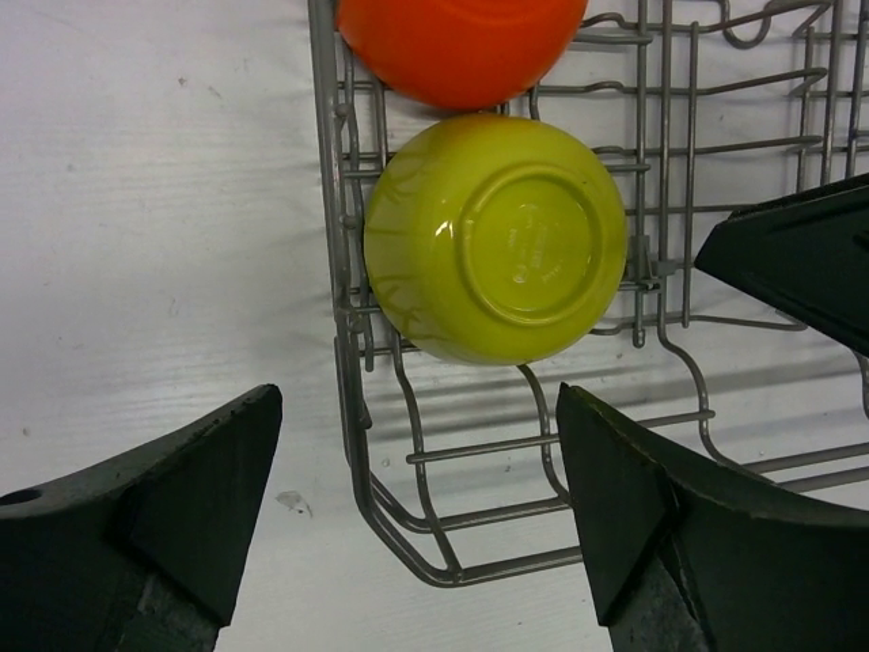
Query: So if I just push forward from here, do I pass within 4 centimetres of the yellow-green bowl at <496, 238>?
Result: Yes
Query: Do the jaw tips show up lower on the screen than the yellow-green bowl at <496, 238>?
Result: Yes
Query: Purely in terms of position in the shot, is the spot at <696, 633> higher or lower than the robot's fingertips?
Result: Lower
